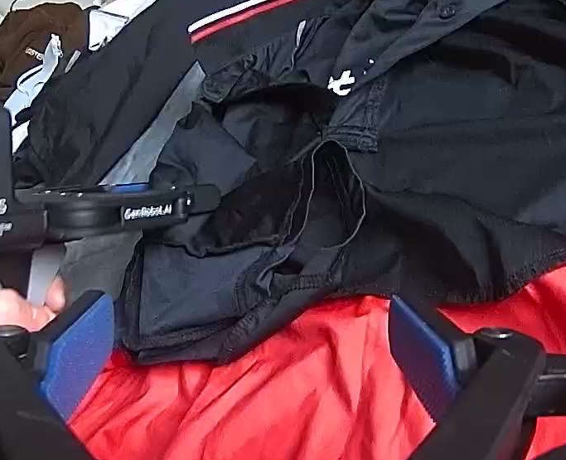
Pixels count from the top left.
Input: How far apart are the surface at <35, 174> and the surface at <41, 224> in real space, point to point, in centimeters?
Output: 46.1 cm
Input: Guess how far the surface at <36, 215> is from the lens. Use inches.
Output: 11.8 in
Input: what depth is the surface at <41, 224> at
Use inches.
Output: 11.9 in
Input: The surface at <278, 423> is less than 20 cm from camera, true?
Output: no
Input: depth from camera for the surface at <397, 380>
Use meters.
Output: 0.248 m
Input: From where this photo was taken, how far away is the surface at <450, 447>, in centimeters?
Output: 6.7 cm
